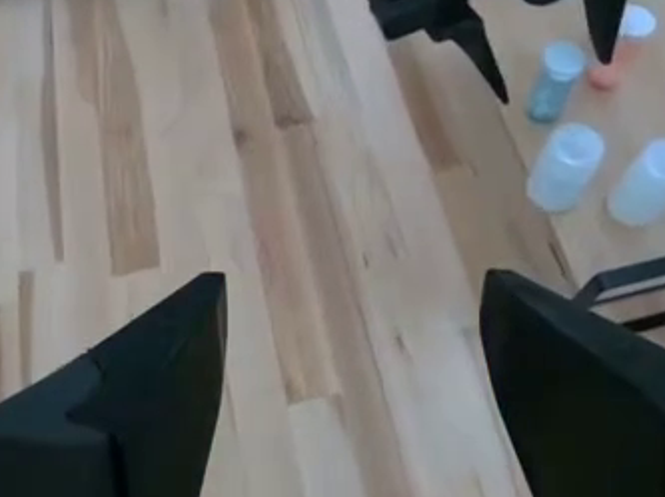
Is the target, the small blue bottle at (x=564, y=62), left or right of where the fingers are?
right
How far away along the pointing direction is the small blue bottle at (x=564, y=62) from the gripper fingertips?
~31.8 centimetres
